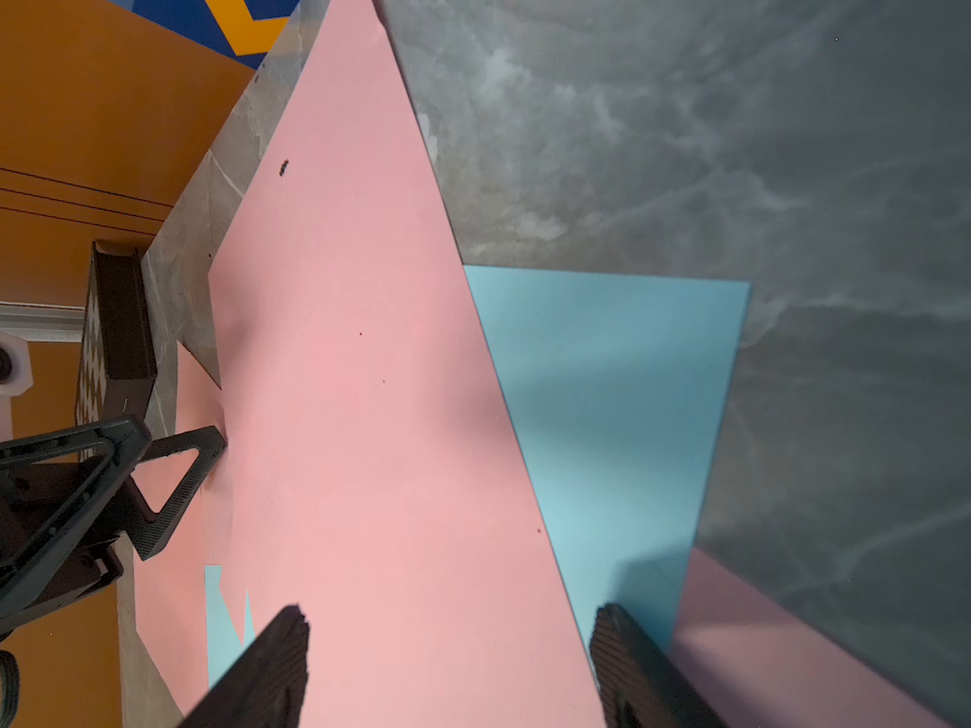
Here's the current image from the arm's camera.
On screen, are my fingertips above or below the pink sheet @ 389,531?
In the frame, the fingertips are below the pink sheet @ 389,531.
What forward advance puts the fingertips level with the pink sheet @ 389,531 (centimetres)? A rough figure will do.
Still 6 centimetres.
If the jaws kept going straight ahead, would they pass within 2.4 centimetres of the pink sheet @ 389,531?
nope
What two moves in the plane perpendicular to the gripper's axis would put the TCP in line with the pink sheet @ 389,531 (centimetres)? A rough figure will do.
The gripper should go 2 centimetres left and 3 centimetres down.
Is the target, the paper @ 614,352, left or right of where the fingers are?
The answer is right.
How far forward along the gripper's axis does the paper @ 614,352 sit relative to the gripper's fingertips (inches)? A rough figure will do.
Approx. 1 inch.
